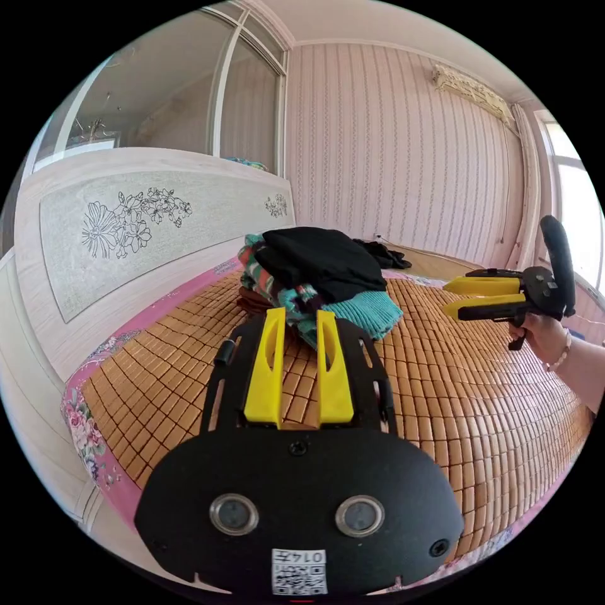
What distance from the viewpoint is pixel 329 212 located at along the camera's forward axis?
187.7cm

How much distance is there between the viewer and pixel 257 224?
1.210 metres

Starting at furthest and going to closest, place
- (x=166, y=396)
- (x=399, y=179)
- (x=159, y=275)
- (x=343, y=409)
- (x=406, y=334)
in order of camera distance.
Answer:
(x=399, y=179)
(x=159, y=275)
(x=406, y=334)
(x=166, y=396)
(x=343, y=409)

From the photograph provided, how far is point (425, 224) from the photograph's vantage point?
1615mm

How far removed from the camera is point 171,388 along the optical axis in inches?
10.71

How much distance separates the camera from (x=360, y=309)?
1.128ft

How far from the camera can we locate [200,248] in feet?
2.446

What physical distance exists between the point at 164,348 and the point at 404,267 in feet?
4.023

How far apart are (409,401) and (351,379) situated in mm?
300

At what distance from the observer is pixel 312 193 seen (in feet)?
5.936

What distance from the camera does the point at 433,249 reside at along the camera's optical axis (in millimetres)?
1715

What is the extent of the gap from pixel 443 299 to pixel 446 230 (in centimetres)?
162.9

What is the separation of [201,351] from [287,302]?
0.249 m

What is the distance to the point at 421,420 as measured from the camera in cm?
23.2

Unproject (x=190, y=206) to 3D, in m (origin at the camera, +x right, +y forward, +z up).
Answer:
(-0.521, 0.629, 0.465)

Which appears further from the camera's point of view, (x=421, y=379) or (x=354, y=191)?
(x=354, y=191)

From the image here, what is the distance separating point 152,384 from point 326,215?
7.017ft

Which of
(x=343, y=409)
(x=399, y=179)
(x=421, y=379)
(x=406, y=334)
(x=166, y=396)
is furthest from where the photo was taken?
(x=399, y=179)

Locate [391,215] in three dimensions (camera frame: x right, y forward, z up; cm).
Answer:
(98.3, 169.1, 104.7)

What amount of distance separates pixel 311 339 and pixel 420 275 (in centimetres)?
91.9

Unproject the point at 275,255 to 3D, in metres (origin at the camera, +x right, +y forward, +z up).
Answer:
(-0.058, 0.349, 0.108)

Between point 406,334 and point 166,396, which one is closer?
point 166,396
